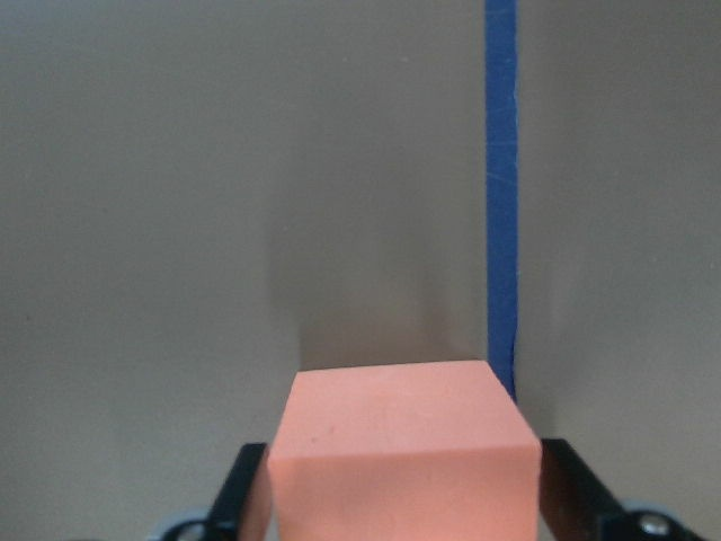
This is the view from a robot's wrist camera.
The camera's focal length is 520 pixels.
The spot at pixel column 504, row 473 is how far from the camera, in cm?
11.8
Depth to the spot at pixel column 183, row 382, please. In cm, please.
17.5
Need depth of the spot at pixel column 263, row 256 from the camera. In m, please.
0.168
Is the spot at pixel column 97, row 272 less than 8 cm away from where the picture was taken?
Nope
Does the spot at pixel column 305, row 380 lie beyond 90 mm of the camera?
Yep
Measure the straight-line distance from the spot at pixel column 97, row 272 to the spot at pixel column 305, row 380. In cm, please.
7.6
